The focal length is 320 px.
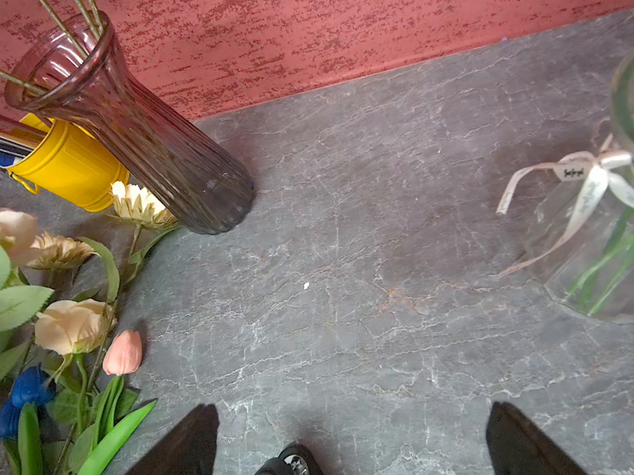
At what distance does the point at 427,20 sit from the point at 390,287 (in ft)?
1.074

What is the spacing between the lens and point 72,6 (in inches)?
17.31

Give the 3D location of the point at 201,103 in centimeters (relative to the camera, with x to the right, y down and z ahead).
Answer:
(-18.6, -20.5, 55.4)

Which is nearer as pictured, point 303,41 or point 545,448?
point 545,448

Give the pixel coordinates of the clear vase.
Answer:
(616, 259)

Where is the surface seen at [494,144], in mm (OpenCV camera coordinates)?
(196, -96, 340)

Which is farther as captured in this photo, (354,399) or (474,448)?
(354,399)

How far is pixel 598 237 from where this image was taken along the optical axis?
0.175 metres

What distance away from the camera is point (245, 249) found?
40.8cm

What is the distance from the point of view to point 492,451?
8.9 cm

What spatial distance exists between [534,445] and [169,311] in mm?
412

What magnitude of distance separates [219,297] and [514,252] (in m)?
0.320

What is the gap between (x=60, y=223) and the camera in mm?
567

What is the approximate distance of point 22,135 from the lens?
18.63 inches

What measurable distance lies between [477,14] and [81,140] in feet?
1.822

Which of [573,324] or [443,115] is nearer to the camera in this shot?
[573,324]

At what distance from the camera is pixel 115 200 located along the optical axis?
1.386ft

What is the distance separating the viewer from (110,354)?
14.74 inches
